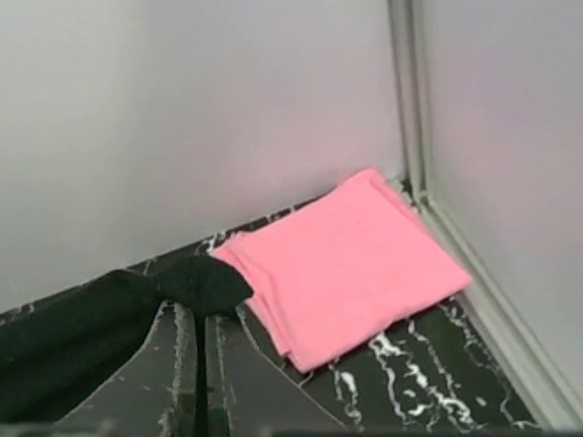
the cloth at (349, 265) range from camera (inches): 32.5
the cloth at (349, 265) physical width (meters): 0.226
